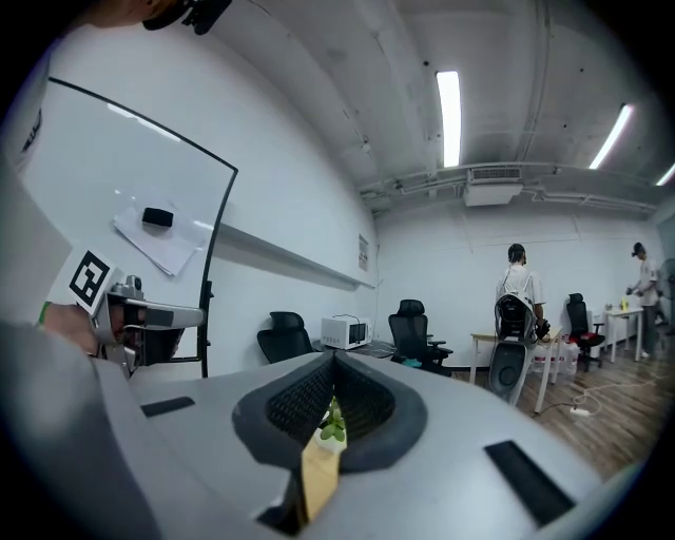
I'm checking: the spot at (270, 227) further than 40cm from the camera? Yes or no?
yes
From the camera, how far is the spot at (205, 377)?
roughly 47.1cm
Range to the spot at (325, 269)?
roughly 166.8cm
